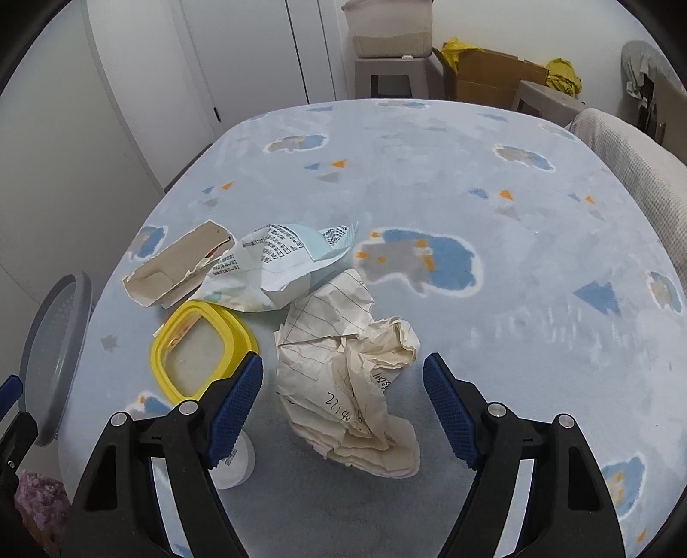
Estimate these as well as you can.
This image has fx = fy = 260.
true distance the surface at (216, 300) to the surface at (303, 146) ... 24 centimetres
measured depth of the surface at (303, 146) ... 29 centimetres
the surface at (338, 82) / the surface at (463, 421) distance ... 148 centimetres
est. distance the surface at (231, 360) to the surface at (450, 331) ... 12 centimetres
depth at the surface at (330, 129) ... 32 centimetres
